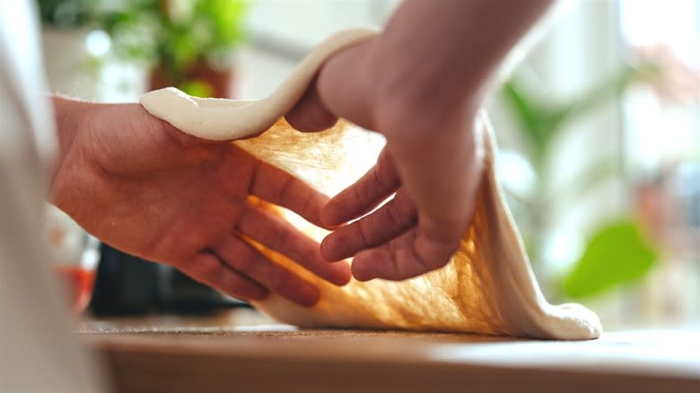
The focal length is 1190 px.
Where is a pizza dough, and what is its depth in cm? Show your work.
Position in the image: (335, 166)
Endpoints: (155, 91), (590, 338)
Apparent size = √((590 - 155)² + (338 - 91)²) = 500 px
True size ≈ 29.0 cm
Distance = focal length × true size / apparent size = 1190 × 29.0 / 500 = 69.0 cm
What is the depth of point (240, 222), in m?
0.786
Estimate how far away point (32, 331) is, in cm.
49.0
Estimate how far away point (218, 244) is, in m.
0.796
